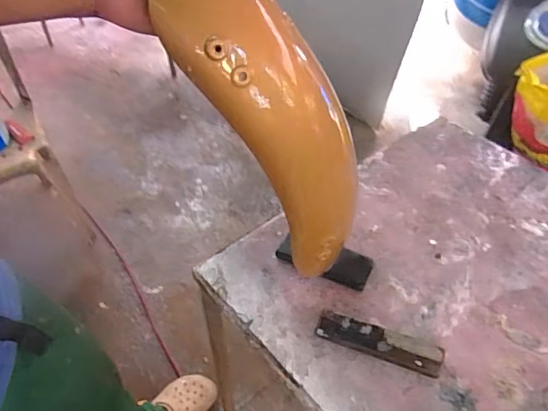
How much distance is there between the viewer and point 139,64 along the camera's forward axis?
2.33 meters

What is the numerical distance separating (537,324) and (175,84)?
1.87 m

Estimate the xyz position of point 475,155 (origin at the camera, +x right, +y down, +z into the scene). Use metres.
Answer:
(0.368, -0.091, 0.879)

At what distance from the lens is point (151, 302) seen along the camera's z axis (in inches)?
58.40

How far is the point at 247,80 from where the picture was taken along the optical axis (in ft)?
1.45

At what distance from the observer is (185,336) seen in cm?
140.6

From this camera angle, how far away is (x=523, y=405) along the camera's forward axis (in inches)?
22.31

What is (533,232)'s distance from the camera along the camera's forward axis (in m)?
0.75

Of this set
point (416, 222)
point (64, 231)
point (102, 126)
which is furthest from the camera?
point (102, 126)

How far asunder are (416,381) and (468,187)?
14.46 inches

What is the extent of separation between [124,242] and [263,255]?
1.06 meters

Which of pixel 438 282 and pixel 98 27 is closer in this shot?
pixel 438 282

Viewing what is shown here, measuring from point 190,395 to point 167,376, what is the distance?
0.542 ft

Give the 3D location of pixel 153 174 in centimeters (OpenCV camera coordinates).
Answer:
(-46.7, -12.1, 187.3)

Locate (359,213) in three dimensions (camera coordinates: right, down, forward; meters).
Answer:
(0.138, 0.014, 0.779)

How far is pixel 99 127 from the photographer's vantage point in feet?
6.99

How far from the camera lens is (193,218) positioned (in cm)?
173.2

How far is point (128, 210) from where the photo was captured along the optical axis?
1733 mm

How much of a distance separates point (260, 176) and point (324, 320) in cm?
125.5

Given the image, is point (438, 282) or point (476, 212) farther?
point (476, 212)

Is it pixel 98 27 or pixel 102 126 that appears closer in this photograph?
pixel 102 126

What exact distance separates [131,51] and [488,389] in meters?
2.26

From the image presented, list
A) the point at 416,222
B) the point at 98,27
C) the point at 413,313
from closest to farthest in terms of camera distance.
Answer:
1. the point at 413,313
2. the point at 416,222
3. the point at 98,27
